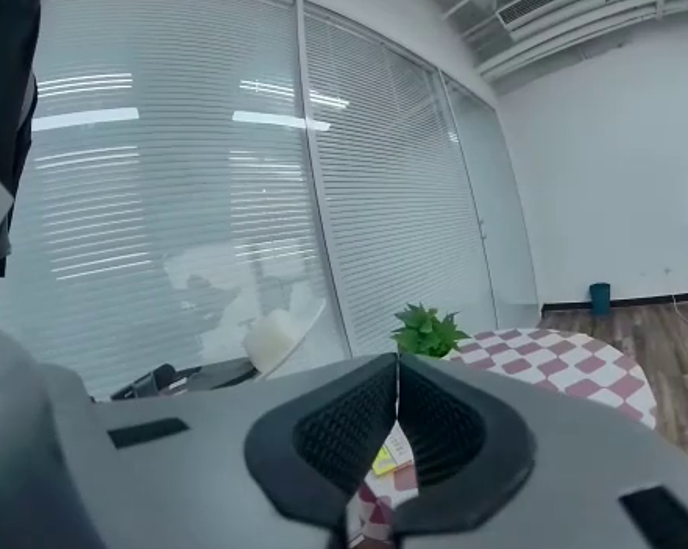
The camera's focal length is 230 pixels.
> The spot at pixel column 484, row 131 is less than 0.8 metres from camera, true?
No
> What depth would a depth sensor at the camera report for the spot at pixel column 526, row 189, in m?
1.79 metres
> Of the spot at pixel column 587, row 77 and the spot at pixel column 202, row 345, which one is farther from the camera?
The spot at pixel column 587, row 77
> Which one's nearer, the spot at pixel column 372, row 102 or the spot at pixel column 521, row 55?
The spot at pixel column 372, row 102
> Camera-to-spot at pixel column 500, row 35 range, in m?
1.21 metres
